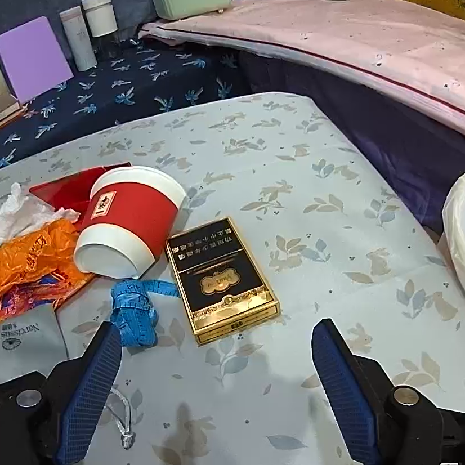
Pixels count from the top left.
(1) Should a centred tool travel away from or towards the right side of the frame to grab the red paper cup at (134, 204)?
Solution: Away from
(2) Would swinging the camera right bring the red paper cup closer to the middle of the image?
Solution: No
